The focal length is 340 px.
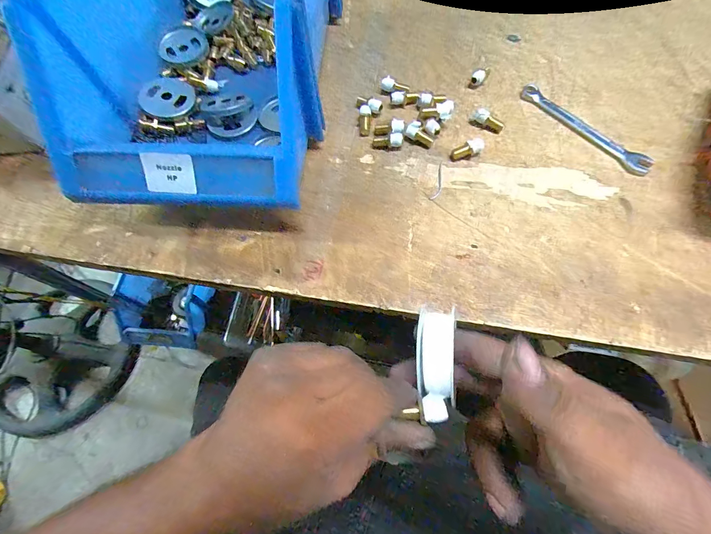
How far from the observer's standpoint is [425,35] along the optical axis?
1.287 ft

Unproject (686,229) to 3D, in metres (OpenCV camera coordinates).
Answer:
(0.264, -0.030, 0.269)

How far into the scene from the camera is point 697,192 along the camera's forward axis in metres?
0.285

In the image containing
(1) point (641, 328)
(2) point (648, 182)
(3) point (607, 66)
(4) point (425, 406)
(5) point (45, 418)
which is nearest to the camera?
(4) point (425, 406)

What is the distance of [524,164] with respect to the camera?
1.008 feet

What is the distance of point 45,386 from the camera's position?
3.402 feet

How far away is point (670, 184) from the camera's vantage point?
11.30 inches

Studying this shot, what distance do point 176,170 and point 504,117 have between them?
302mm

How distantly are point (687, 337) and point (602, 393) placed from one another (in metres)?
0.144

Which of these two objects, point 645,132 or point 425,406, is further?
point 645,132

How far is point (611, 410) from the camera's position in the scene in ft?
0.478

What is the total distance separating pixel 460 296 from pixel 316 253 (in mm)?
118

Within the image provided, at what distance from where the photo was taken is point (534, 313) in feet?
0.808

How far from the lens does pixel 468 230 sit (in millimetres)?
280

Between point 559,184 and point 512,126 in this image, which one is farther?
point 512,126

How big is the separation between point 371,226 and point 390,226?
0.62 inches

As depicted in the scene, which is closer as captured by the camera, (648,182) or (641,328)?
(641,328)

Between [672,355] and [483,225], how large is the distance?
15.4cm

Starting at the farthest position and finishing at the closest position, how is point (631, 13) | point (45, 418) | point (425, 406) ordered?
point (45, 418)
point (631, 13)
point (425, 406)

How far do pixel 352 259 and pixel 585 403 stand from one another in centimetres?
17.6

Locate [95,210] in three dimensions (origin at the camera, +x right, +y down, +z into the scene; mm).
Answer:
(-231, -50, 300)

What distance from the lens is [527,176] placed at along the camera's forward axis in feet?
0.988

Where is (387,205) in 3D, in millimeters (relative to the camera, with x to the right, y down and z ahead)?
(28, -54, 296)
